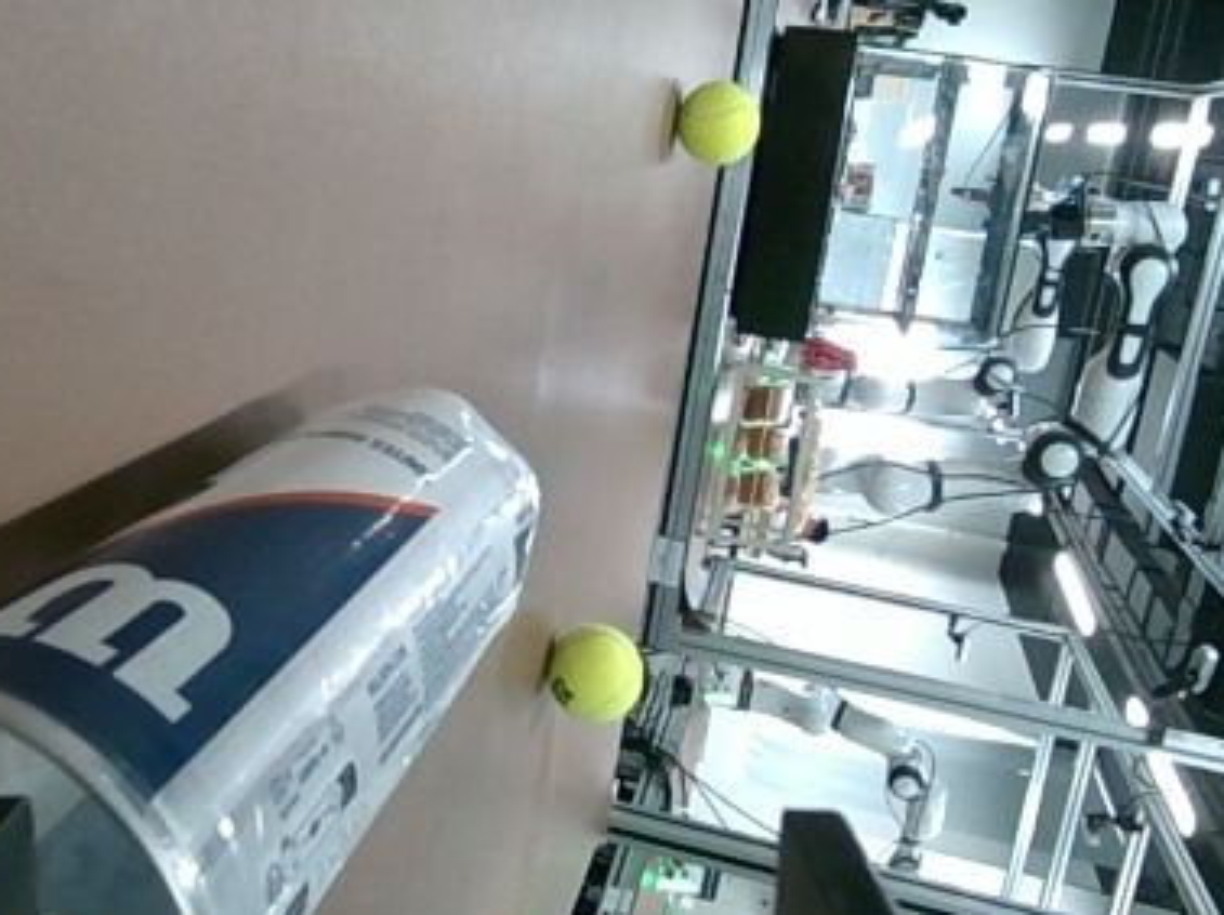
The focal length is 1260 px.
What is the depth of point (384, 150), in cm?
38.1
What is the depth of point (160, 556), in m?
0.211
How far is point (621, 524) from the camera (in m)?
1.163
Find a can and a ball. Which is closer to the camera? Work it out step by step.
Can: at (206, 705), depth ≈ 18.2 cm
Ball: at (595, 663), depth ≈ 86.4 cm
Comparison: 18.2 < 86.4
Closer to the camera: can
